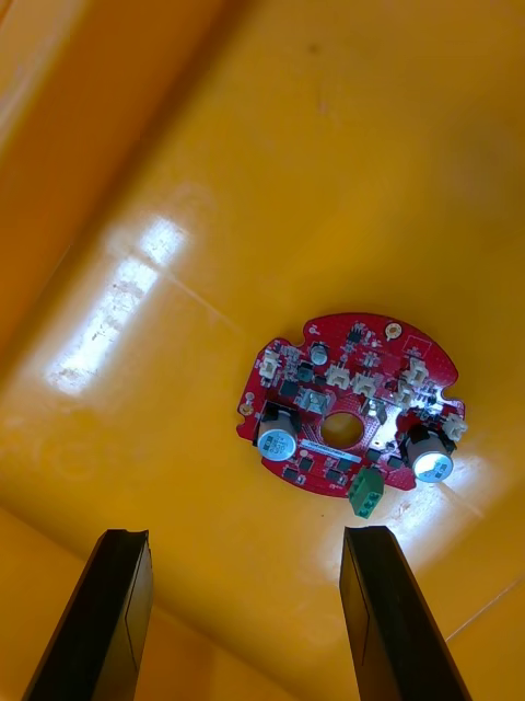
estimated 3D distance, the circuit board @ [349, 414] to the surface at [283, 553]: 0.08 metres
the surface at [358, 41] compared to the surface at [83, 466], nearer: The surface at [358, 41]
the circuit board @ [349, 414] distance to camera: 0.19 metres
